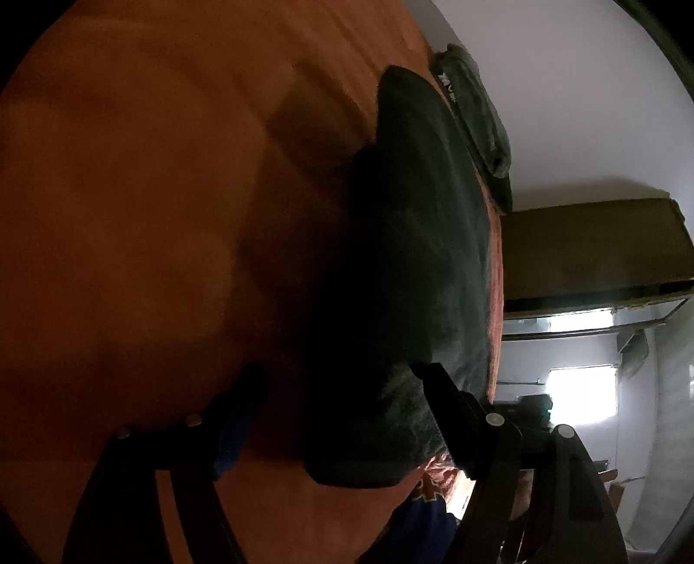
What's the depth of the spot at 263,131 in this frame? Answer in millimetres. Just the number.
107
Could you work out the distance between the spot at 150,137 and the spot at 518,275? Answer in millimetres. Just the number.
1497
how far away is the spot at 518,275 from the camera in this shot
Answer in millimetres. Just the number.
1199
Any idea how far the spot at 202,186 is from the spot at 263,131? Answer in millimetres. Just the number.
46
Estimate the true distance between the spot at 565,298 and the spot at 170,359. Answer in millimetres. Just the number.
1503
Range to the spot at 202,186? Answer in millimetres. Just the number.
86
